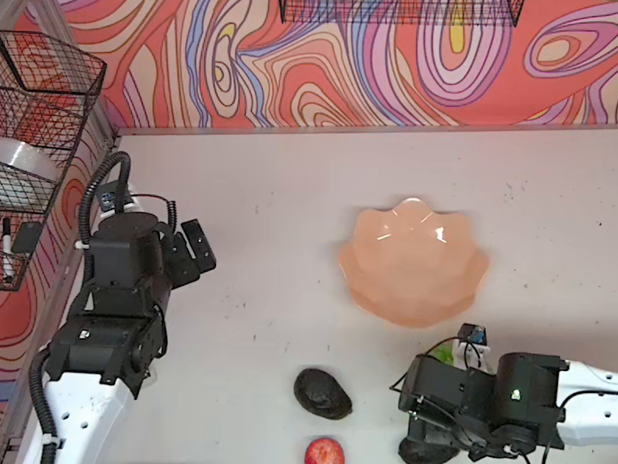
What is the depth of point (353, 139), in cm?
126.8
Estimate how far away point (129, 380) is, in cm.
50.9
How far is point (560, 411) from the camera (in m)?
0.503
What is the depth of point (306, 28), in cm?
109.4
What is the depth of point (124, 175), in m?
0.599
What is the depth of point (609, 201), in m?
1.127
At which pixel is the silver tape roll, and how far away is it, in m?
(22, 155), 0.752 m
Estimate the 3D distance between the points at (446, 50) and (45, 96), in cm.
75.3
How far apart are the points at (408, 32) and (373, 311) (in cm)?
53.8
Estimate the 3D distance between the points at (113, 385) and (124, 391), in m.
0.017
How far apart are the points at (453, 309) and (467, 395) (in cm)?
35.6
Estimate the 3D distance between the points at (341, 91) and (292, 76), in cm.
11.0
